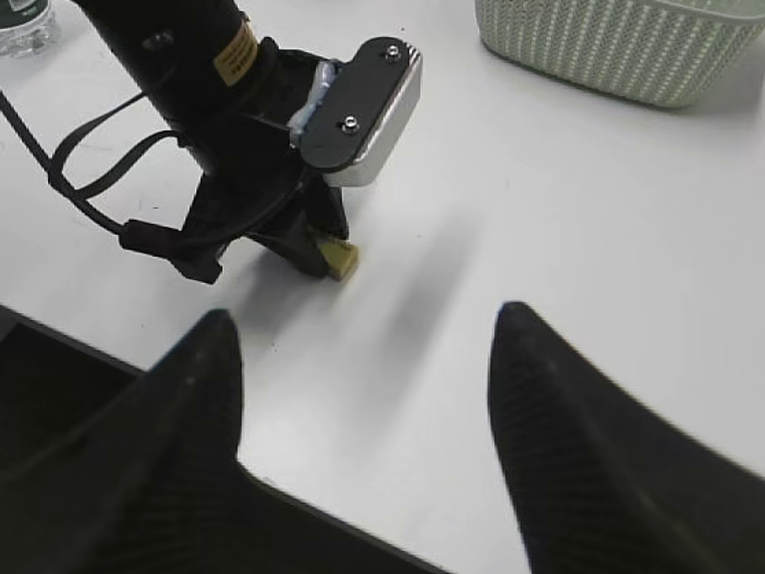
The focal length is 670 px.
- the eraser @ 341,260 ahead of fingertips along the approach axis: 24.0 centimetres.
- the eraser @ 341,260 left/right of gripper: Left.
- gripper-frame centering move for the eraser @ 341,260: Left 1.1 centimetres / down 10.7 centimetres.
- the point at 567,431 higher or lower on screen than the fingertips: Lower.
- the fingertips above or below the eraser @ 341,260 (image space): Below.
